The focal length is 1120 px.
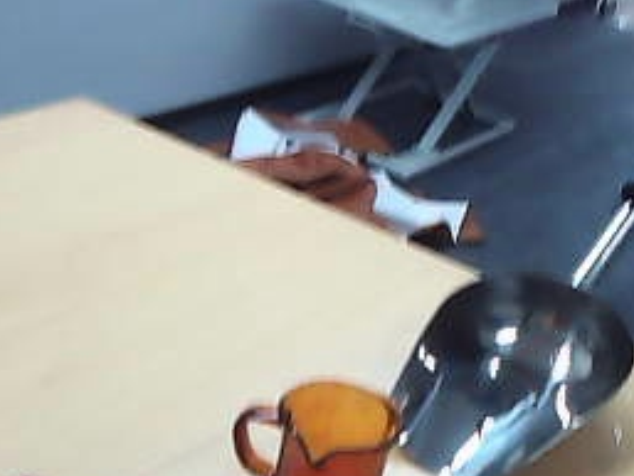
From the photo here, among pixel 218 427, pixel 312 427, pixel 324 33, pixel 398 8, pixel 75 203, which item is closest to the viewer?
pixel 312 427

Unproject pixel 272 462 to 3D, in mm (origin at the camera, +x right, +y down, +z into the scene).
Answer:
(-22, 109, 542)

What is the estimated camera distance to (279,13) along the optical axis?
3.118 meters

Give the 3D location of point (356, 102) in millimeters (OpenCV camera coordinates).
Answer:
(112, -373, 3166)

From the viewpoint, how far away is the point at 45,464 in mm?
552

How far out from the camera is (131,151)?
0.904m

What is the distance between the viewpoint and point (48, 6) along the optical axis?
248.1 cm

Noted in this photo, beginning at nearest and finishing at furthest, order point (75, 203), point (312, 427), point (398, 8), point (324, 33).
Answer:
point (312, 427) < point (75, 203) < point (398, 8) < point (324, 33)

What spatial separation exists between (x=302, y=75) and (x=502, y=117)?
0.612 metres

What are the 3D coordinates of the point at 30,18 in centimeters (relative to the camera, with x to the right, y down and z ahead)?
(-57.2, -44.0, 245.8)

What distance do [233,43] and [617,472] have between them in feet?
8.223

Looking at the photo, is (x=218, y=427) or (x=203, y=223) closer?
(x=218, y=427)

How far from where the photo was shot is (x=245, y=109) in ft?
10.302

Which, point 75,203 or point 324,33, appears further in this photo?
point 324,33

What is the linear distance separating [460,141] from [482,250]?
26.15 inches

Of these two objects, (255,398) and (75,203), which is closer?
(255,398)

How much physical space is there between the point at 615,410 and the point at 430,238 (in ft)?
6.082

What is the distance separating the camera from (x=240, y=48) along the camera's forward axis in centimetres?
303.5

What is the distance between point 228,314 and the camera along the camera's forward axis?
2.317 feet

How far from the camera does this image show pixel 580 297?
2.217ft

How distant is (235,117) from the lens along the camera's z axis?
307.9cm

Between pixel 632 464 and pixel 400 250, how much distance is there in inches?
10.50

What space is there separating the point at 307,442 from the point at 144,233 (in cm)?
31.3
